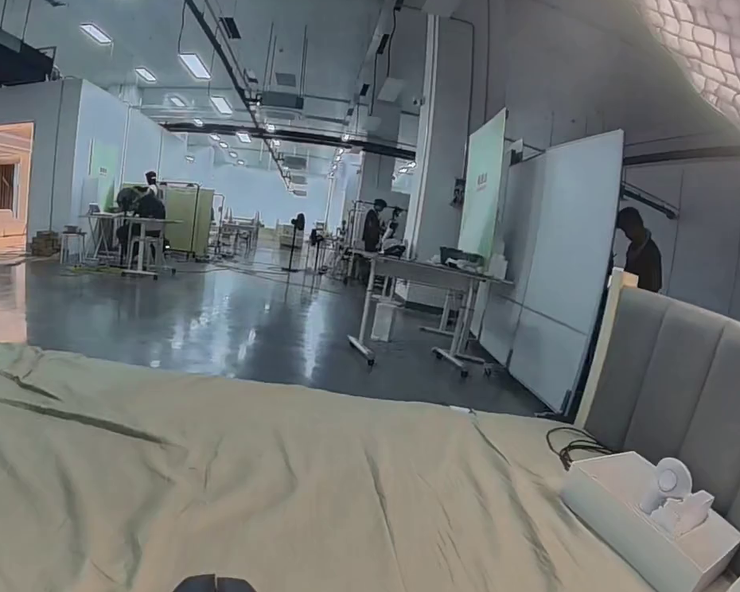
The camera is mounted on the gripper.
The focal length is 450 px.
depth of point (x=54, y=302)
approximately 335.2cm
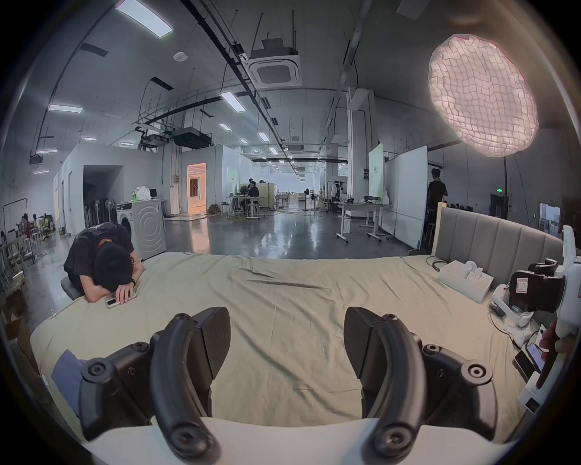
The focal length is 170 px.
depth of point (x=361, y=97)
approximately 326.3cm
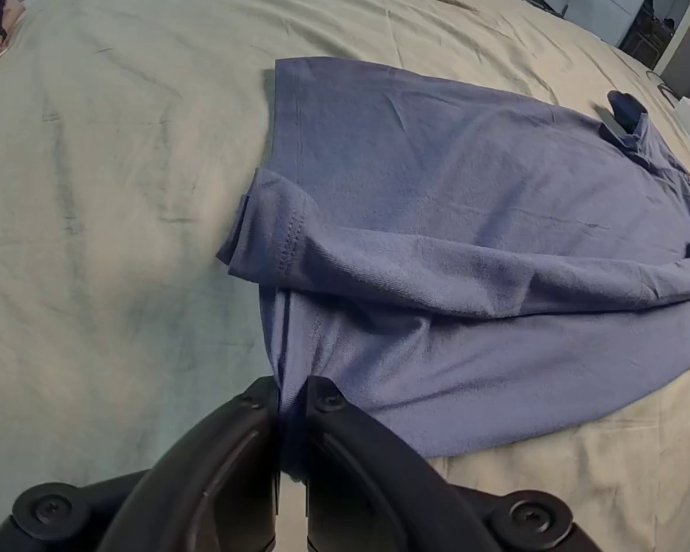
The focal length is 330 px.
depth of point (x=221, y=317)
approximately 15.7cm
